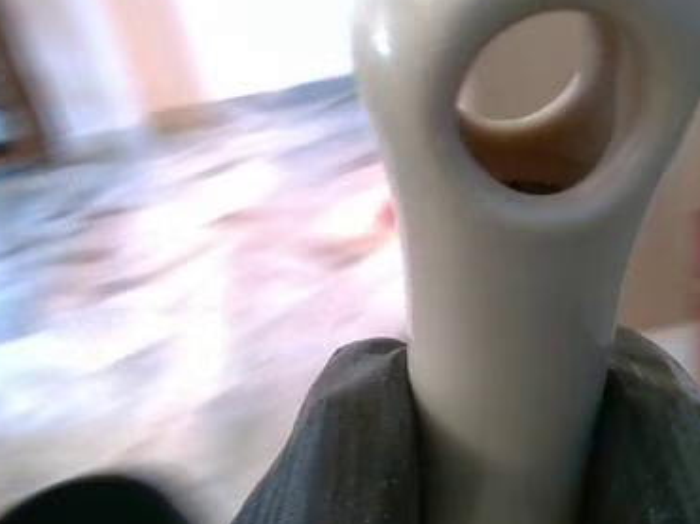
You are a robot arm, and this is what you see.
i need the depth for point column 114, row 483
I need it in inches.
36.5

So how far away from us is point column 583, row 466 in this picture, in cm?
7.9

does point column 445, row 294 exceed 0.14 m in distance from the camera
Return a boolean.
false

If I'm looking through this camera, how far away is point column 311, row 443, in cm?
7.1

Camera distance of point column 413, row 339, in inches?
3.0

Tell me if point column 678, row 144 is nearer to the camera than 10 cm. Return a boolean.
true

